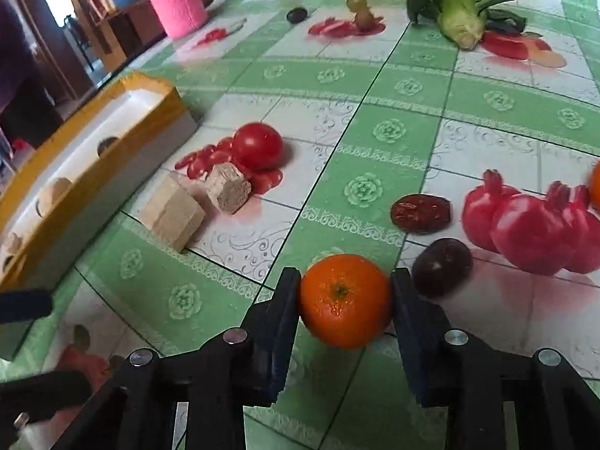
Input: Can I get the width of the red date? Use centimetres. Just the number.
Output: 1.9
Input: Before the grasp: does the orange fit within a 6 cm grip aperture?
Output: Yes.
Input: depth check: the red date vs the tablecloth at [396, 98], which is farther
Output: tablecloth
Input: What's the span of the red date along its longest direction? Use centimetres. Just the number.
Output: 3.0
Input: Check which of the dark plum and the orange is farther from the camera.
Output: dark plum
